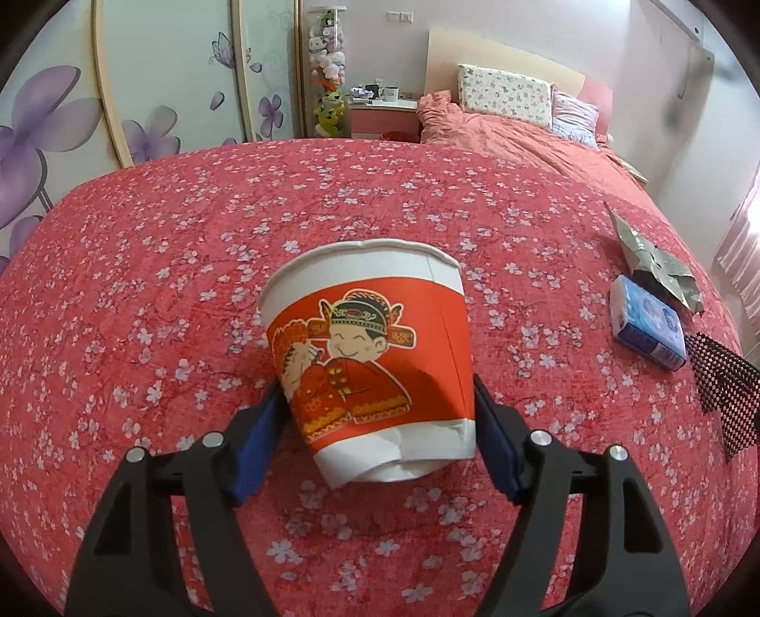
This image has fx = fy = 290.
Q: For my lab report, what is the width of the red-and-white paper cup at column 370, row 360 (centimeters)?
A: Probably around 6.8 cm.
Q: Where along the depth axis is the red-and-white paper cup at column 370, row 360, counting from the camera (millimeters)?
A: Looks like 85 mm.
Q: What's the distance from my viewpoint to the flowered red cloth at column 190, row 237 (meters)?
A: 0.185 m, roughly.
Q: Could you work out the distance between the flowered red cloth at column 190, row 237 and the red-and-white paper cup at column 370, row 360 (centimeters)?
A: Around 18.7 cm, point to point.
